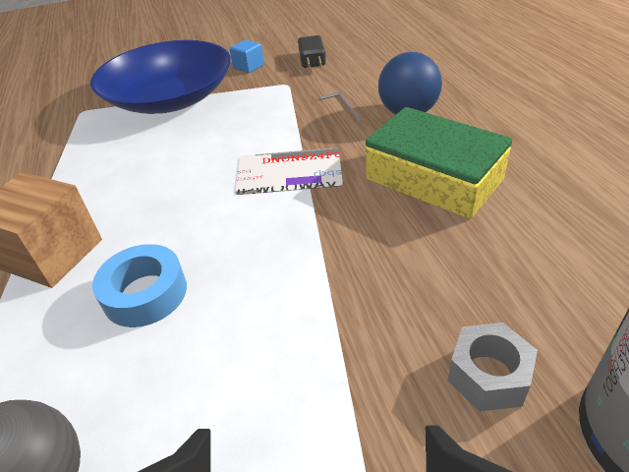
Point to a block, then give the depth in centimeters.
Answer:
[43,228], 33.0 centimeters

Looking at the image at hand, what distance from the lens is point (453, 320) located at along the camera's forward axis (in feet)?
1.000

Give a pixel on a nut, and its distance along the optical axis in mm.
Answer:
(501, 350), 276 mm

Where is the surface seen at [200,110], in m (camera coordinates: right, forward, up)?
(-0.115, 0.513, 0.125)

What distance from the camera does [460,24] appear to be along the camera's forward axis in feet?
2.048

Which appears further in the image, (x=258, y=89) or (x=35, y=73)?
(x=35, y=73)

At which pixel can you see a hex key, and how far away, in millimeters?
[344, 101], 502 millimeters

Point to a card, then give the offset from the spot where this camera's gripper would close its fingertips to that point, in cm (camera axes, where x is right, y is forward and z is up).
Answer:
(289, 171), offset (-2.2, 27.9, 11.6)

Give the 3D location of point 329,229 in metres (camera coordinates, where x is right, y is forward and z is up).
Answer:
(0.011, 0.372, 0.005)

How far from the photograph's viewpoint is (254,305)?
0.323m

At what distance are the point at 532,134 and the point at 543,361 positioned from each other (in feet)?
0.761

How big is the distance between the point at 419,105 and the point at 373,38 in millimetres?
207

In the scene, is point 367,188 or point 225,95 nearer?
point 367,188

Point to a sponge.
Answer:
(437, 160)

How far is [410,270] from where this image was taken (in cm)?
33.6

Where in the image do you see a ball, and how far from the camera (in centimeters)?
[36,439], 21.6 centimeters

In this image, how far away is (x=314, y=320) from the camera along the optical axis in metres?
0.311

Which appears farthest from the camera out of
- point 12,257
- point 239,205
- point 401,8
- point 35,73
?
point 401,8

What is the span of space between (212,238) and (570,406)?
9.74 inches

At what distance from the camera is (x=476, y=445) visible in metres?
0.249

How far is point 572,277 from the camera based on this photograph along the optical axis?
12.65 inches

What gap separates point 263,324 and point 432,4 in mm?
548

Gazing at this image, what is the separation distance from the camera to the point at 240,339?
0.998ft
